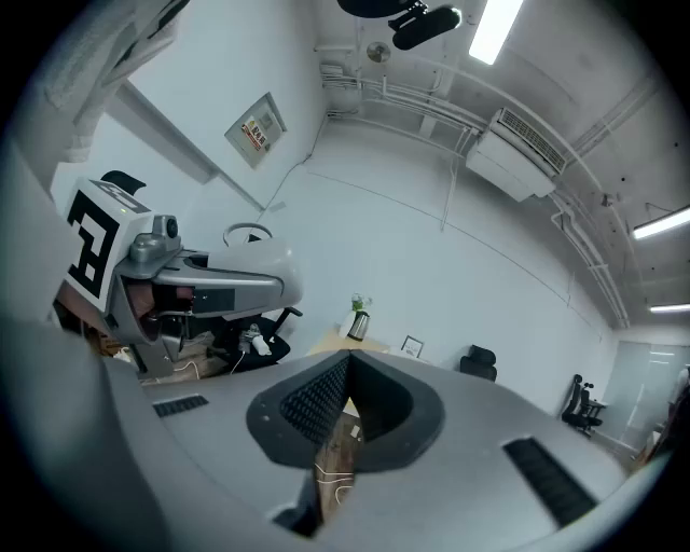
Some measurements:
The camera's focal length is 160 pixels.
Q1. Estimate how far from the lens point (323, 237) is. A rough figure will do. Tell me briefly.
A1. Along the camera's viewing axis, point (323, 237) is 165 cm out.

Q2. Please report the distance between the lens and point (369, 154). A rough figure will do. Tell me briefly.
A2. The depth of point (369, 154) is 172 cm.

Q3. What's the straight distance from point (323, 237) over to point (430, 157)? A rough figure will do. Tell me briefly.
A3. Measured point to point, point (323, 237) and point (430, 157) are 167 cm apart.

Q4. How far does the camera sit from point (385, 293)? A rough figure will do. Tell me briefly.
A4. From the lens, point (385, 293) is about 153 cm away.

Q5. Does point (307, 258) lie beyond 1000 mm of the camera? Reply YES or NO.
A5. YES.

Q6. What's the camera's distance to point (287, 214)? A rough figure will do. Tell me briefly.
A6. In this image, the depth of point (287, 214) is roughly 172 cm.

